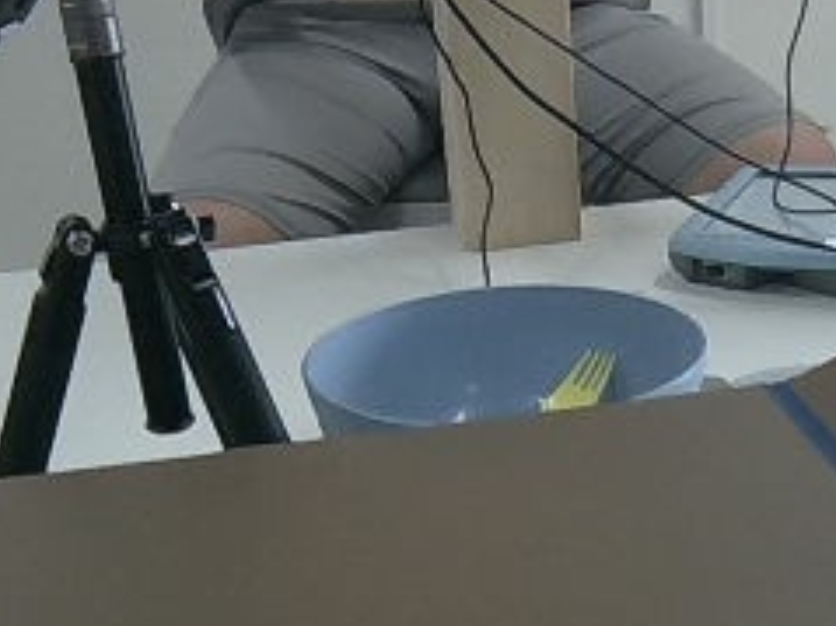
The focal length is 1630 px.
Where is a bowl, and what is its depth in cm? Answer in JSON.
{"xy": [470, 354], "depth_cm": 86.1}
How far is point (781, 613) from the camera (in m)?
0.53
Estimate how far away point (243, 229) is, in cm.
135.2
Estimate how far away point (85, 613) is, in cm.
55.8
